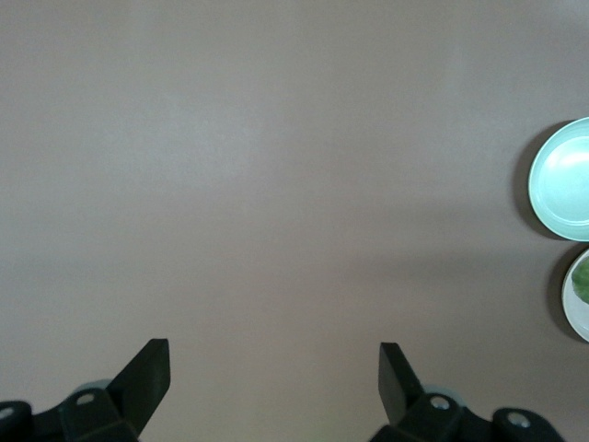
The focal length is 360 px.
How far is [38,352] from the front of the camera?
26.61 inches

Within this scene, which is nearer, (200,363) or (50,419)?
(50,419)

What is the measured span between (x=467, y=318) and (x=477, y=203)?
0.202m

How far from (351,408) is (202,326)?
0.316 meters

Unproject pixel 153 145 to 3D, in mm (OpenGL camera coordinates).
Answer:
(-247, 135, -609)

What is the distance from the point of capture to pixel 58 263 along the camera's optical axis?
0.648 m

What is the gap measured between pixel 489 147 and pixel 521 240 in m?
0.169

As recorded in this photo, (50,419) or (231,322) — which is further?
(231,322)

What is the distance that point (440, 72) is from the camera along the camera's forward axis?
0.571 metres

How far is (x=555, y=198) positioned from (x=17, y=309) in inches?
38.40

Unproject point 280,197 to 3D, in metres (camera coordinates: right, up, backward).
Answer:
(-0.029, 0.047, -0.611)

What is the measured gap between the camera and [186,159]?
0.610 metres

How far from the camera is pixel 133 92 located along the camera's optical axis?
598mm

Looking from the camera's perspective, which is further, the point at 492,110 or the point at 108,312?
the point at 108,312

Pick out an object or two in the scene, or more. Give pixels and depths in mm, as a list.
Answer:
- beige plate (575, 314): 603 mm

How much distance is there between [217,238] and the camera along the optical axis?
0.627m

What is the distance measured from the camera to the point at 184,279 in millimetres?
641

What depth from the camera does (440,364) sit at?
25.21 inches
